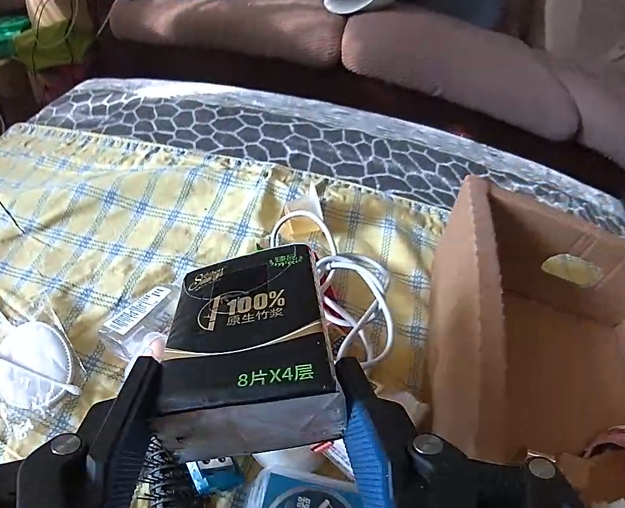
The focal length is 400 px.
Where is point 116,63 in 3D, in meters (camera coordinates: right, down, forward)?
(-0.522, -0.540, 0.935)

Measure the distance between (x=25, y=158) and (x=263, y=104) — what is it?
0.283 m

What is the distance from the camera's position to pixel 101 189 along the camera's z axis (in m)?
0.306

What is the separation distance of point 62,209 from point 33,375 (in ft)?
0.513

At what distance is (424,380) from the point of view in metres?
0.242

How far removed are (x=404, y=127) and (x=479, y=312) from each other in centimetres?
35.6

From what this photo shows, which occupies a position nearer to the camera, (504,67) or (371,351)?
(371,351)

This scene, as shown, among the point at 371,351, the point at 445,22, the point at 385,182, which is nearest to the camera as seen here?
the point at 371,351

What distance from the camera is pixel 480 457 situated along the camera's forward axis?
0.423ft

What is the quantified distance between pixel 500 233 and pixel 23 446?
0.339m

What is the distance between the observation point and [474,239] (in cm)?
21.2

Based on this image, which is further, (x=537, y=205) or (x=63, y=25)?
(x=63, y=25)

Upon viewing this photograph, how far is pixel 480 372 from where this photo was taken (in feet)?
0.508

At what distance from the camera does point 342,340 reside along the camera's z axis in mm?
222

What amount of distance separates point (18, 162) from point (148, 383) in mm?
376

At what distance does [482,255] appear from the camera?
203 millimetres

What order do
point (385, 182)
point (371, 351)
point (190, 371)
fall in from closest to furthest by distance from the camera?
1. point (190, 371)
2. point (371, 351)
3. point (385, 182)

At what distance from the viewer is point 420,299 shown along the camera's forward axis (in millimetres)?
298

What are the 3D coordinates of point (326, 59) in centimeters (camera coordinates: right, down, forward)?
(4.5, -45.0, 86.8)

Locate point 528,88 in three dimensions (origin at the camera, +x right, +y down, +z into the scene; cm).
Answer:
(55.0, -40.2, 84.0)

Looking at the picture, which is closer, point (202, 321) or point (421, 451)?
point (421, 451)

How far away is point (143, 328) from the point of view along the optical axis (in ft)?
0.709

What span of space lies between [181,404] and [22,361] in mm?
178
